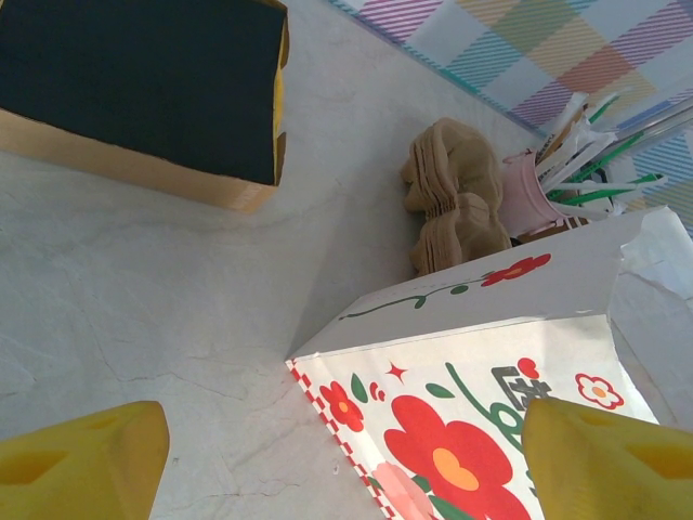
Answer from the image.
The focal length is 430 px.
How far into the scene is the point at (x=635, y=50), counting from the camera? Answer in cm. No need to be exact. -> 66 cm, roughly.
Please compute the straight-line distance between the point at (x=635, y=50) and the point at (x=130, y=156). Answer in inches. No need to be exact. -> approx 30 in
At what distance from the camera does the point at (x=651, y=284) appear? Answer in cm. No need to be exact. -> Maybe 25 cm.
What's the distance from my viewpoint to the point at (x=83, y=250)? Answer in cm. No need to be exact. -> 30 cm from the camera.
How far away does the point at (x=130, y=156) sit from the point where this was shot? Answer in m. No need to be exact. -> Estimated at 0.30 m.
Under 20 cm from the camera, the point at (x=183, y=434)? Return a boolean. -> False
